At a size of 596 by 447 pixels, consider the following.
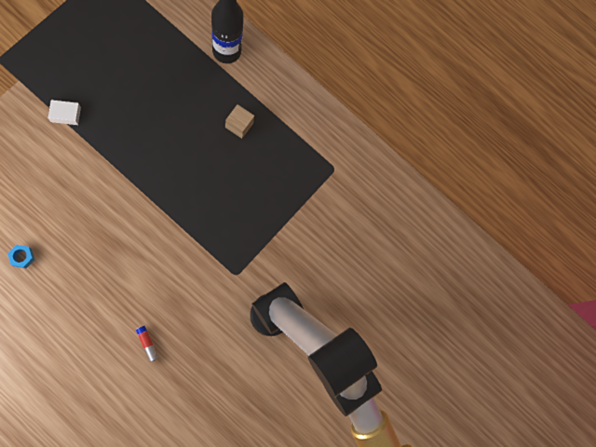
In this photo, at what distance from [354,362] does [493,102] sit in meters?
1.542

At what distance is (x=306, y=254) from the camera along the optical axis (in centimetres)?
125.8

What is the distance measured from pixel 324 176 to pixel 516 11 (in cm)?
128.4

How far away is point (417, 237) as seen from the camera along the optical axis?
129.2 centimetres

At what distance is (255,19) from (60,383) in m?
1.341

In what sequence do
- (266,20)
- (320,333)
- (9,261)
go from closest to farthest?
(320,333) < (9,261) < (266,20)

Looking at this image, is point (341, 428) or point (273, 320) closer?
point (273, 320)

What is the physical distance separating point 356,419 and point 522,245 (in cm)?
124.2

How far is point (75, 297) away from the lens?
1.190 metres

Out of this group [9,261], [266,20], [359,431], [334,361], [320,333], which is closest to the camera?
[334,361]

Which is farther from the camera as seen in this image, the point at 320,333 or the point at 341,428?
the point at 341,428

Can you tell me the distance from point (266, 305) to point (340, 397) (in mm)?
200

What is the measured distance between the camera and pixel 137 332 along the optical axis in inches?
46.30

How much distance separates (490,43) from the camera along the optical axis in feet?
7.038

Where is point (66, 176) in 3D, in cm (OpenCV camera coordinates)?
(-44.5, -9.0, 123.7)

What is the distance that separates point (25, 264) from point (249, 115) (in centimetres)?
50.1

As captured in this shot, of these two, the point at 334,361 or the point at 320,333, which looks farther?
the point at 320,333

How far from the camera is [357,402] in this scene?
921 millimetres

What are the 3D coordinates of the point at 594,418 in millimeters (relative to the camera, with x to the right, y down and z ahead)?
(579, 381, 1255)

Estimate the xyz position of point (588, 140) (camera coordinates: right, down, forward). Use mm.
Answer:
(952, -273, 2110)

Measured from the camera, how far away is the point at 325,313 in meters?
1.238

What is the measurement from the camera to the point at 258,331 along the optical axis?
118.5cm

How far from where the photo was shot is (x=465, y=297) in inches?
50.28
